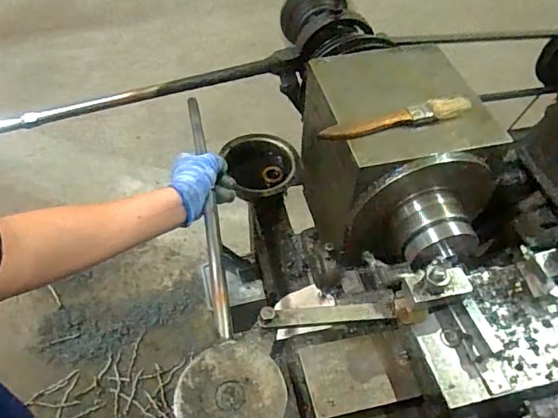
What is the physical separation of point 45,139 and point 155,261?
768mm

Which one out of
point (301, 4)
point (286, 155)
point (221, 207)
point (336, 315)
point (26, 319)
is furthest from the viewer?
point (221, 207)

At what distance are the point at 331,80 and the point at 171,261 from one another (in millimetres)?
1180

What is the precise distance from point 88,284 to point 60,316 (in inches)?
5.03

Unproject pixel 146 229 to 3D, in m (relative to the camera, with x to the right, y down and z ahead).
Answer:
(-0.153, 0.024, 0.533)

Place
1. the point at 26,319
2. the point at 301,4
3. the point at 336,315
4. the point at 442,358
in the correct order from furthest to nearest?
the point at 26,319 → the point at 301,4 → the point at 336,315 → the point at 442,358

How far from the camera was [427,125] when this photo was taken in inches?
18.07

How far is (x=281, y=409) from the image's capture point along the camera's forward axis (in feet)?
1.365

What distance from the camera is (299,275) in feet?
2.322

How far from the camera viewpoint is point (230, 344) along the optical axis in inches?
17.91

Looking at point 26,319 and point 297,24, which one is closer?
point 297,24

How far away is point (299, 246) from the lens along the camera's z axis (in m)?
0.736

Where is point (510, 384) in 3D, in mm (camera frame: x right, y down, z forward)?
(196, 149, 404)

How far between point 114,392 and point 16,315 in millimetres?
415

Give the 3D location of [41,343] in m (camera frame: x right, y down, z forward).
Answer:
(-0.698, 0.396, 1.353)

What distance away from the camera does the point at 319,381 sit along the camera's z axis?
1.451 ft

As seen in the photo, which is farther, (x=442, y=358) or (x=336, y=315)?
(x=336, y=315)

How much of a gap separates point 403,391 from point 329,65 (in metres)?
0.345

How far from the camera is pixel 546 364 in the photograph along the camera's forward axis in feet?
1.367

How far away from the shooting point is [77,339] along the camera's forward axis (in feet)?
4.485

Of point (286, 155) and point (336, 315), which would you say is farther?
point (286, 155)

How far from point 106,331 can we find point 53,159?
2.856 ft

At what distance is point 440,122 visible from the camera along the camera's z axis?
46.2 cm
